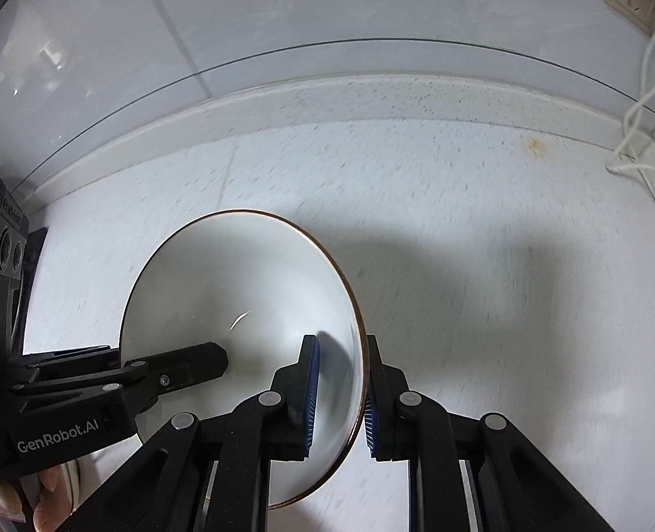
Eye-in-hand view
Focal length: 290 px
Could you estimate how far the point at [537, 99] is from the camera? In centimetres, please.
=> 17.0 centimetres
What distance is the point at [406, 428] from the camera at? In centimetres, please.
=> 6.4 centimetres
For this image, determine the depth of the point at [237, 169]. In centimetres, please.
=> 24.8 centimetres
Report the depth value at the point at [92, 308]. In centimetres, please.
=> 22.9 centimetres
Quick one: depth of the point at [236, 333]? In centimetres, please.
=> 12.8 centimetres
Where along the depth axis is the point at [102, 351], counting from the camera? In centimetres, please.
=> 10.5 centimetres
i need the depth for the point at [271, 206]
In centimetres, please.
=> 22.5 centimetres
